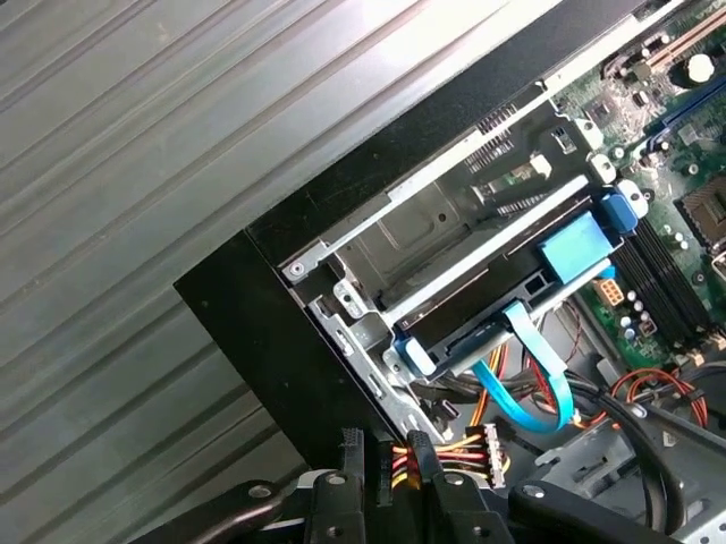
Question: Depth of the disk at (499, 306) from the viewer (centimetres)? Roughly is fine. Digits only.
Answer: 20

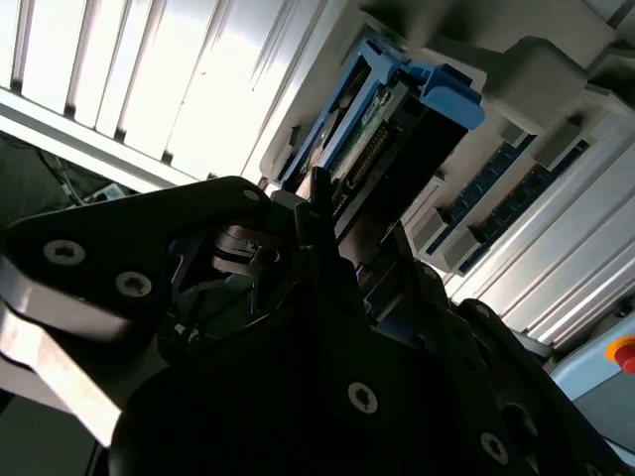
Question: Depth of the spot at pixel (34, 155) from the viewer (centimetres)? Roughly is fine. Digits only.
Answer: 119

